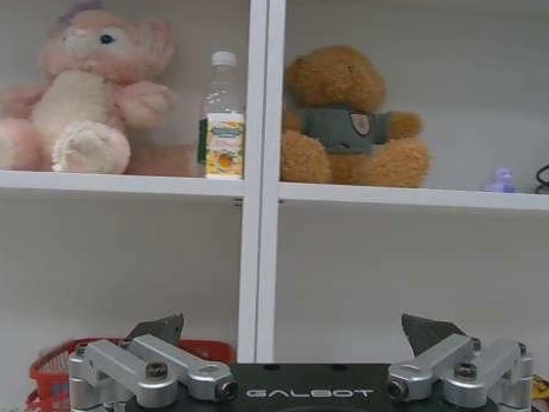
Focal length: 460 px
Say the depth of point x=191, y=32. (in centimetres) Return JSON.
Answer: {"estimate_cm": 74.4}
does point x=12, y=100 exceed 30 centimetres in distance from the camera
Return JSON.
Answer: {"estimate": true}
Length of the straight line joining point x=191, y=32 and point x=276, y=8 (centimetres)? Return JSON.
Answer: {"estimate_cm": 27.2}
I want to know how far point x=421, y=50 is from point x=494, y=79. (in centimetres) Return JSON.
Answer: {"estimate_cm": 13.6}
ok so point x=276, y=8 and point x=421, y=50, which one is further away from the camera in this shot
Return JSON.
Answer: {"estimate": "point x=421, y=50"}
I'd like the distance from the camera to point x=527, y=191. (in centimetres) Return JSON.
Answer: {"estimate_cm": 78.3}
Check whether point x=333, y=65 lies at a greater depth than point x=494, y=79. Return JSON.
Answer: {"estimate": false}
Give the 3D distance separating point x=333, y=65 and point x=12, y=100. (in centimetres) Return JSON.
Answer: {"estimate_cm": 44.1}
